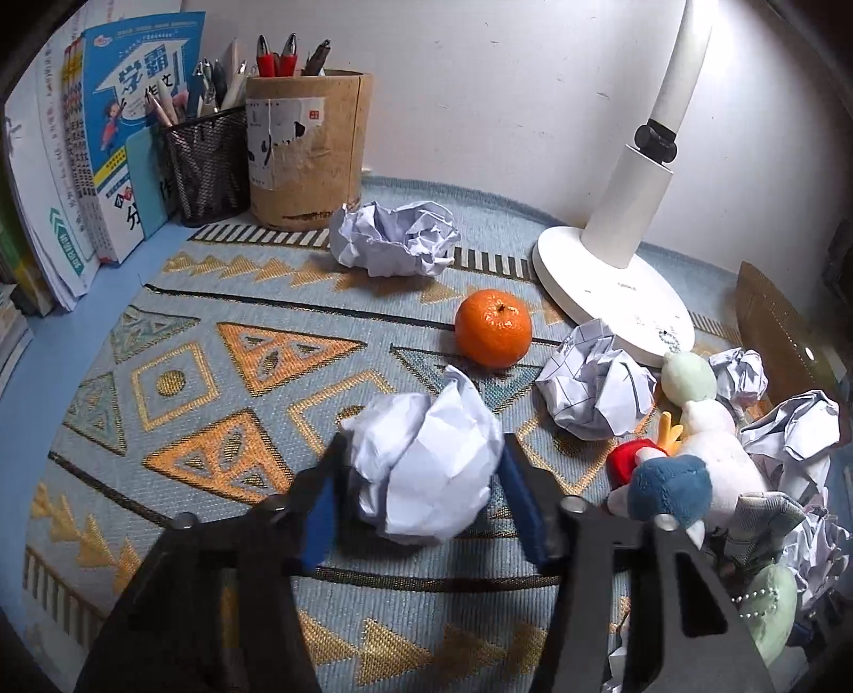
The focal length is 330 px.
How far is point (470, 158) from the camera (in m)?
0.254
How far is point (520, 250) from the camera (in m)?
0.248
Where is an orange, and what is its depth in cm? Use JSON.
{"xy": [493, 321], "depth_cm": 14.5}
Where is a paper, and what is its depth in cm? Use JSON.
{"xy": [596, 393], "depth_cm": 12.6}
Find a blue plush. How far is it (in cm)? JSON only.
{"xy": [673, 487], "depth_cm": 8.7}
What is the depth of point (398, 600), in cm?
9.1
